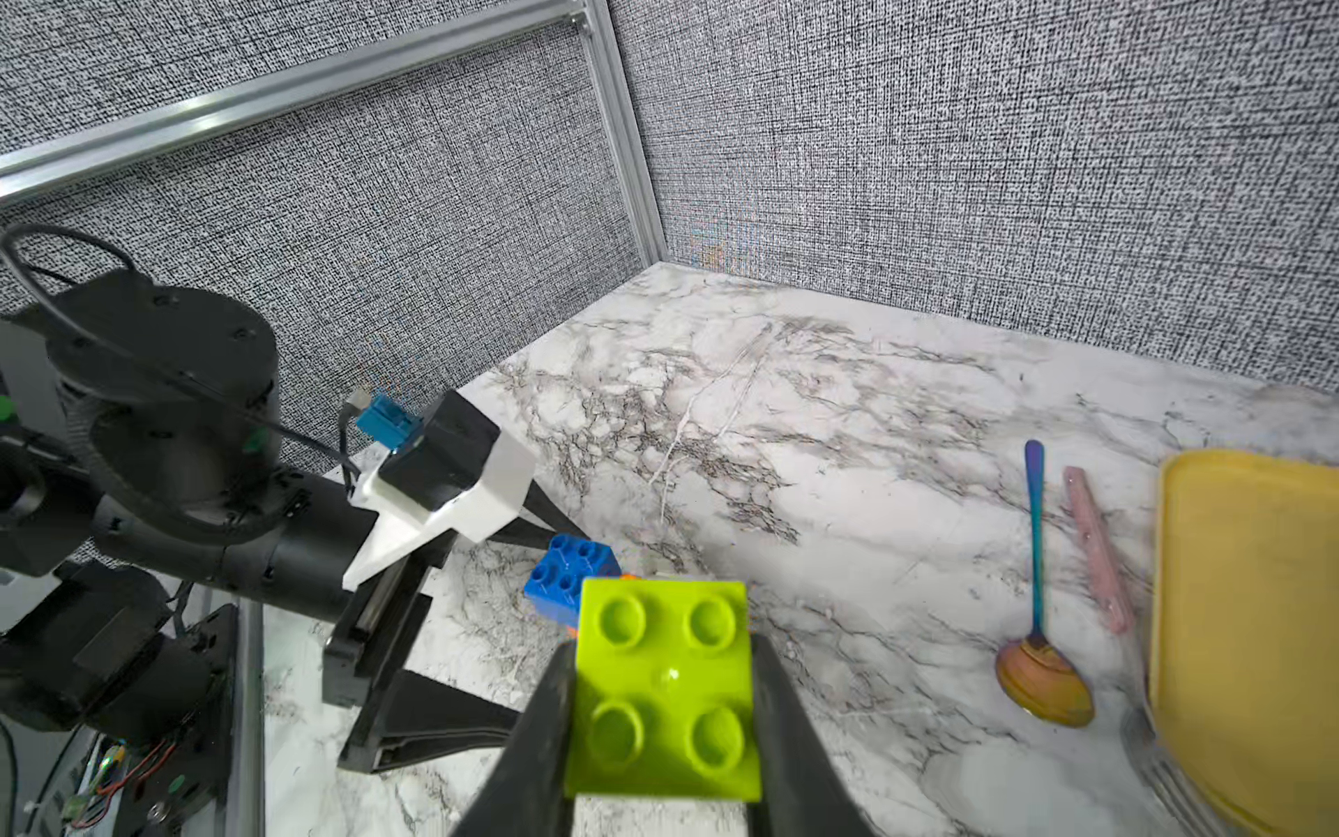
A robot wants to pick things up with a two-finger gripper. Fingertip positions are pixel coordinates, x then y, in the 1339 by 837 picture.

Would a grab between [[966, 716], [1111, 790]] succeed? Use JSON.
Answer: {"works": false, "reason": "slips"}

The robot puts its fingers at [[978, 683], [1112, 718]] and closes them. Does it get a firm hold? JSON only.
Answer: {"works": true}

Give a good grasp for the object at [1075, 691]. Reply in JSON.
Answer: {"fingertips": [[976, 663], [1112, 723]]}

